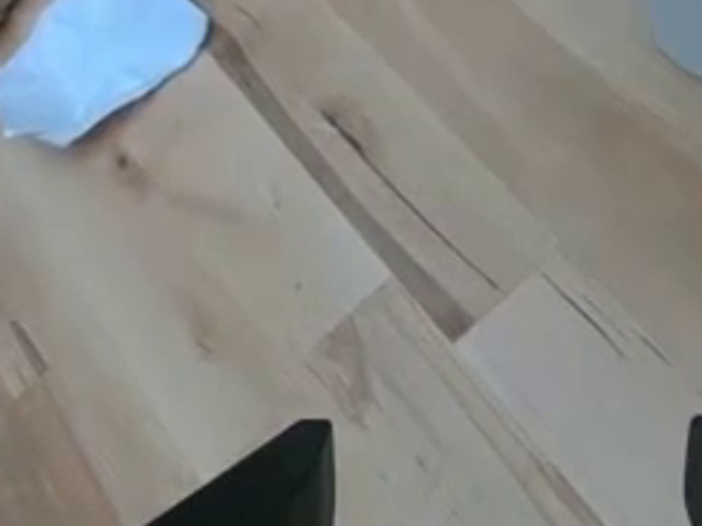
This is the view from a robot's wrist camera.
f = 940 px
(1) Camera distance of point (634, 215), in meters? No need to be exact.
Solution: 0.27
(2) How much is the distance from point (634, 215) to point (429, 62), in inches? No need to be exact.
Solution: 4
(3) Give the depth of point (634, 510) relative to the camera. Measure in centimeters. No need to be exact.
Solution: 24
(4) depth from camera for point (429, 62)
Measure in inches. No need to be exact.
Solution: 12
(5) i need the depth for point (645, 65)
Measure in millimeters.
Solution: 280
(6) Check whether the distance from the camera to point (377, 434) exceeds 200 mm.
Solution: Yes.
